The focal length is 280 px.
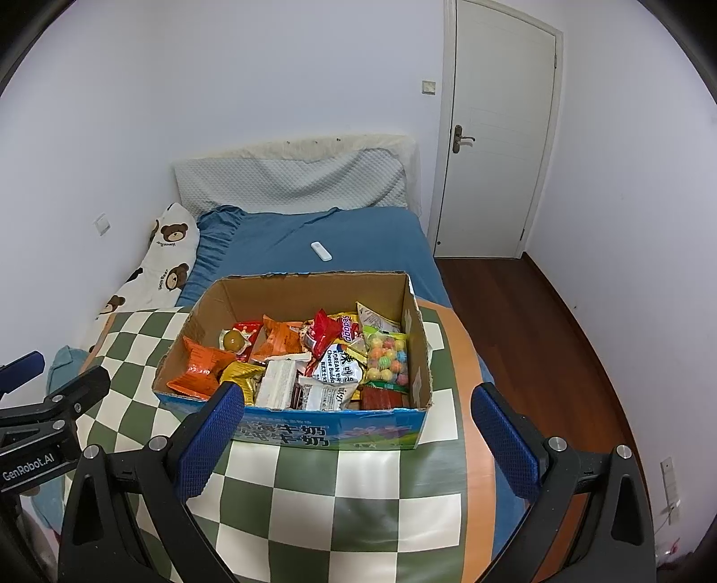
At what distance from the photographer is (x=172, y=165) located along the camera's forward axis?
132.3 centimetres

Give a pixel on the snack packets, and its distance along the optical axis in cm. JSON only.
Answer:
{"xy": [291, 359], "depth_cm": 38.2}

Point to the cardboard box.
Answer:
(419,359)

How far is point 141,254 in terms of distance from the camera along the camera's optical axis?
1.14 meters

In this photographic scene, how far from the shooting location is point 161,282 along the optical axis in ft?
3.49

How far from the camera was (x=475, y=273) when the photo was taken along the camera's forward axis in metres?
1.90

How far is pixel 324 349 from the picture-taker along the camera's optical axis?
1.280ft

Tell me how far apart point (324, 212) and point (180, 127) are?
111.3 cm

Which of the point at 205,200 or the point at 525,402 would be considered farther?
the point at 205,200

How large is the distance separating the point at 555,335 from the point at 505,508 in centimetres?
164.4

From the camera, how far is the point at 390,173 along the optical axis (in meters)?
1.48

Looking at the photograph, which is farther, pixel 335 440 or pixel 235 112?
pixel 235 112

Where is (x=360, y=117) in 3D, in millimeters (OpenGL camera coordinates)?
(31, 1064, -1321)

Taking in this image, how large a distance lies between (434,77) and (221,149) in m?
1.33

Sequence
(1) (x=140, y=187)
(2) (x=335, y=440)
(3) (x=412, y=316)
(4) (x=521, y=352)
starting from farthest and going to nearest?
1. (4) (x=521, y=352)
2. (1) (x=140, y=187)
3. (3) (x=412, y=316)
4. (2) (x=335, y=440)

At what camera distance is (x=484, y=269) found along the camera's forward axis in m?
1.95

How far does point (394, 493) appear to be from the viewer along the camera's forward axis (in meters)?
0.27

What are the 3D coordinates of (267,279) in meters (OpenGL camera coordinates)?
(-0.146, 0.041, -0.443)

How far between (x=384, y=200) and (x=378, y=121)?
0.50m
